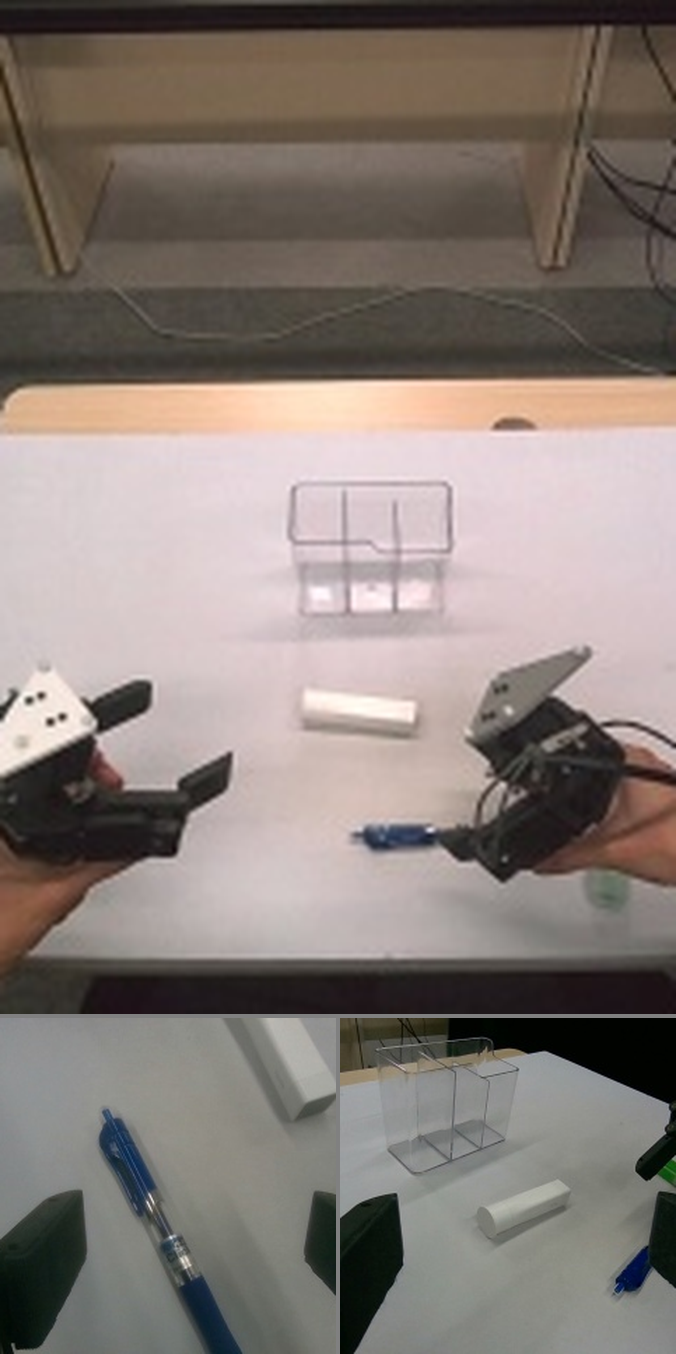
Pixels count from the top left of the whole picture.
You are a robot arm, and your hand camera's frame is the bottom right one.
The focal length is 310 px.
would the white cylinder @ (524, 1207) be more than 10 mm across Yep
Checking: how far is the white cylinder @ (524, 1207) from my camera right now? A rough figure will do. Estimated at 25 cm.
